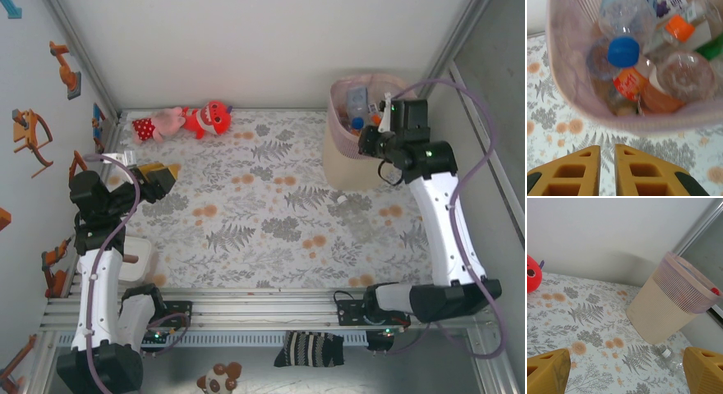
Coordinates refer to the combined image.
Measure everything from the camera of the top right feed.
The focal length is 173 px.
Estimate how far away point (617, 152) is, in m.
0.081
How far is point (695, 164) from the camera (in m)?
0.357
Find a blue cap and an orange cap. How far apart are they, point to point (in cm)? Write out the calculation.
Blue cap: at (623, 51), depth ≈ 16.1 cm
Orange cap: at (679, 27), depth ≈ 19.0 cm
Difference in the image plane ≈ 7.3 cm
Depth difference = 19.0 - 16.1 = 2.9 cm
Distance = √(difference in the image plane² + depth difference²) = √(7.3² + 2.9²) = 7.9 cm
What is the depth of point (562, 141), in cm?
44.7
